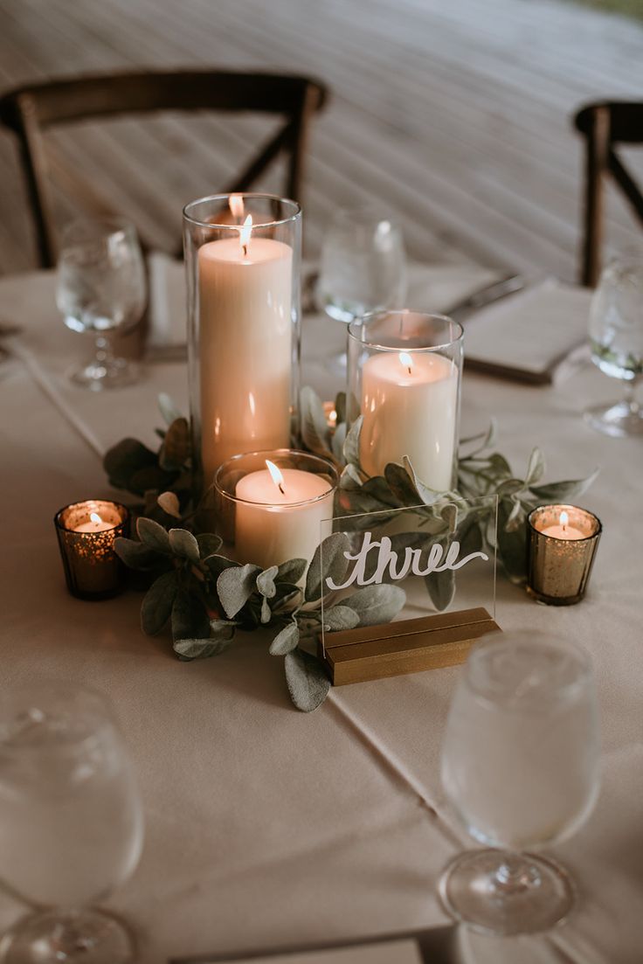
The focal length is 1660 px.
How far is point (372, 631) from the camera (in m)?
1.102
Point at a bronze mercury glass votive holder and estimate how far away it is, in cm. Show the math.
Location: (560, 552)
Opposite edges: (553, 605), (567, 505)
Span in pixels = √((567 - 553)² + (605 - 505)²) = 101 px
Actual span ≈ 7.0 cm
Distance from the camera = focal length × actual span / span in pixels = 1660 × 7.0 / 101 = 115.0 cm
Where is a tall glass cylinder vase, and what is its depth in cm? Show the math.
Location: (241, 324)
Opposite edges: (206, 488), (247, 194)
Span in pixels = √((247 - 206)² + (488 - 194)²) = 297 px
Actual span ≈ 21.1 cm
Distance from the camera = focal length × actual span / span in pixels = 1660 × 21.1 / 297 = 117.9 cm
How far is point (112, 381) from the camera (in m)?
1.540
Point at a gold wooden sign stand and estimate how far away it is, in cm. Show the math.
Location: (403, 645)
Opposite edges: (326, 662), (497, 626)
Span in pixels = √((497 - 326)² + (662 - 626)²) = 175 px
Actual span ≈ 11.6 cm
Distance from the camera = focal length × actual span / span in pixels = 1660 × 11.6 / 175 = 110.0 cm
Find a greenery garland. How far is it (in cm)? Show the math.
Location: (297, 584)
Opposite edges: (127, 565), (586, 488)
Span in pixels = √((586 - 127)² + (565 - 488)²) = 465 px
Actual span ≈ 31.4 cm
Distance from the camera = focal length × actual span / span in pixels = 1660 × 31.4 / 465 = 112.1 cm
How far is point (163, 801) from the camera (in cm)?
99.2
